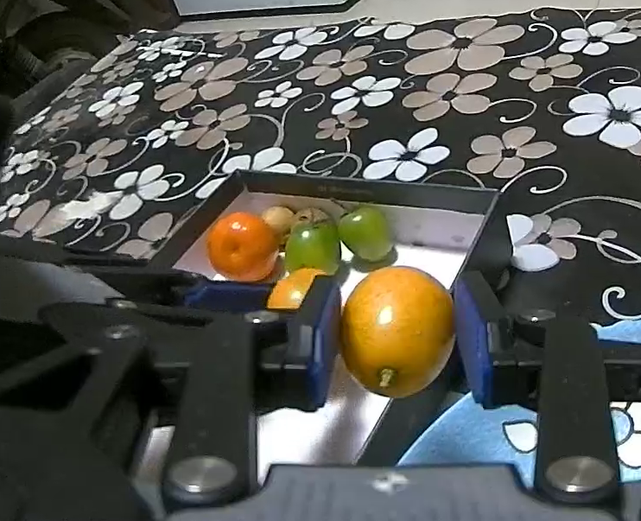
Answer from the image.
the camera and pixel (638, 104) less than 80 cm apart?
yes

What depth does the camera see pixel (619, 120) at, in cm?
approximately 36.3 cm

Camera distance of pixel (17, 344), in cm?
approximately 15.1 cm

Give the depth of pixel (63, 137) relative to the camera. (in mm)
approximately 644 mm

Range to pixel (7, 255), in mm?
approximately 208 mm

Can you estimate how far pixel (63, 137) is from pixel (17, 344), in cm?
approximately 55.1 cm

